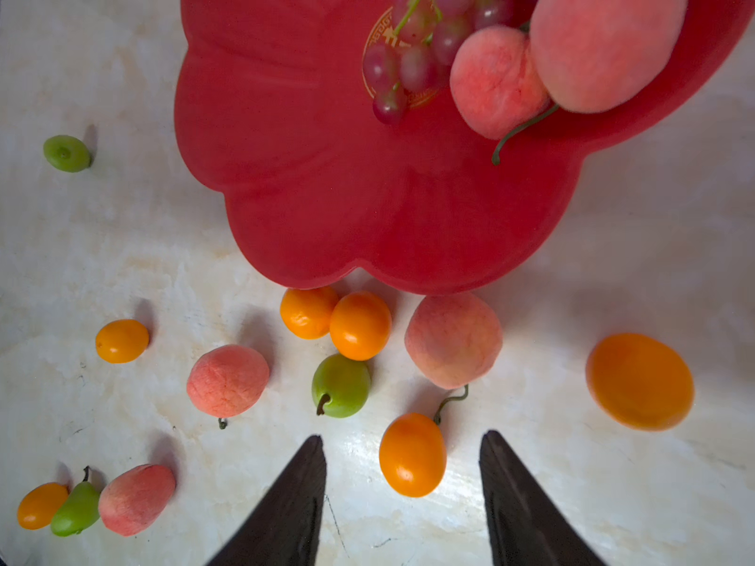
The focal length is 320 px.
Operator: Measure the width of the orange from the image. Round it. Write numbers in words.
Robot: Three centimetres.
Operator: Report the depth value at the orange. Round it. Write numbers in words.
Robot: Fourteen centimetres.
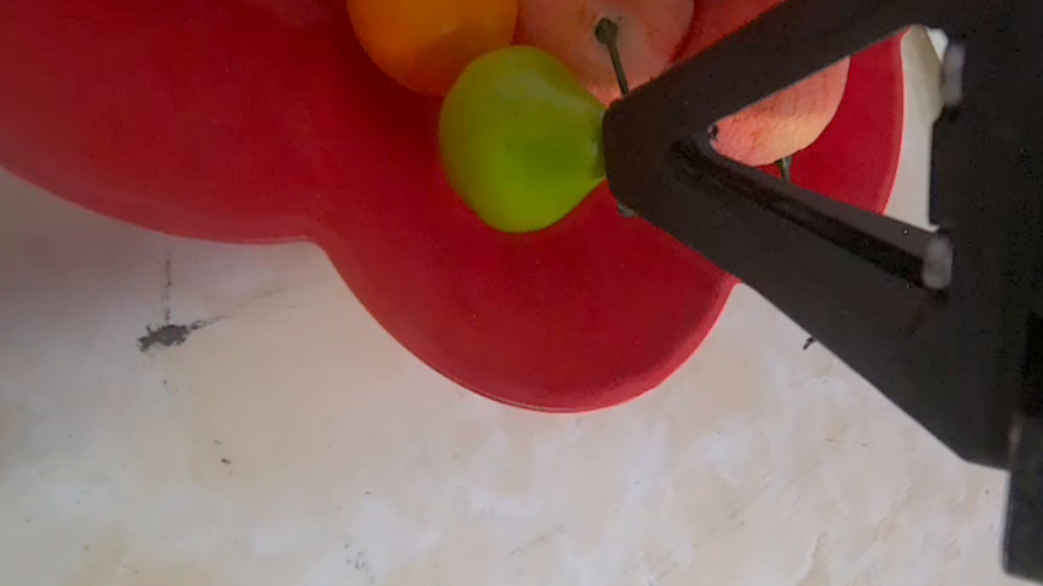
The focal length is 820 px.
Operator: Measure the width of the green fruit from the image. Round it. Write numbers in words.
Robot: Three centimetres.
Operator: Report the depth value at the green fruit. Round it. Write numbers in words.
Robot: Fourteen centimetres.
